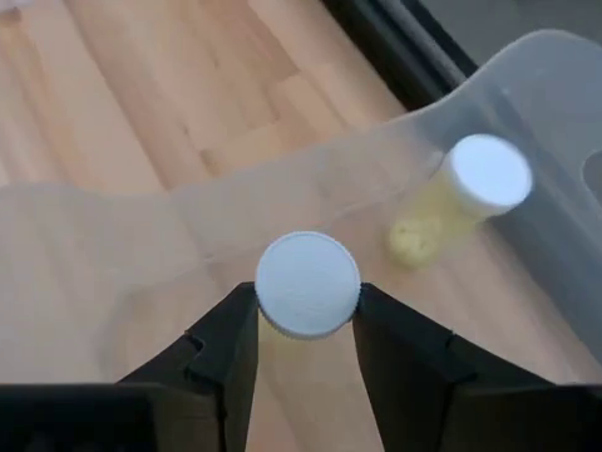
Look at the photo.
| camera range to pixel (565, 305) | 0.19 m |
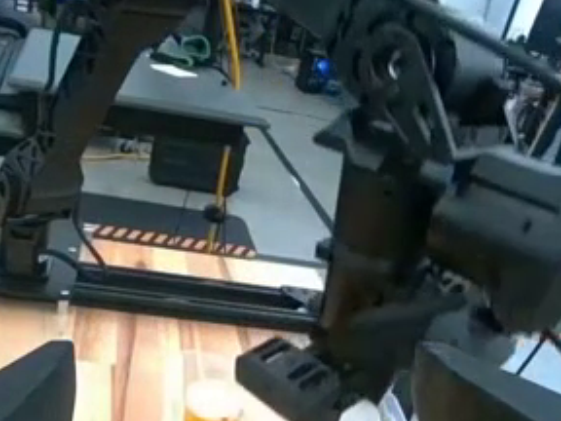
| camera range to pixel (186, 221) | 3.05 m |
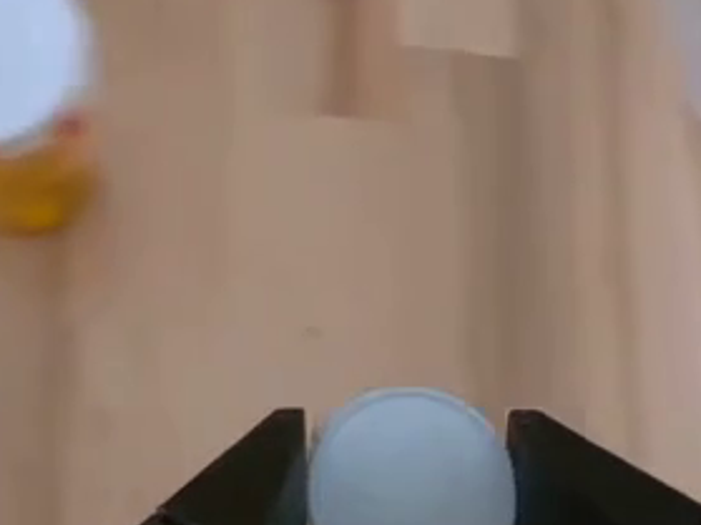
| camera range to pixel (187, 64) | 0.24 m |
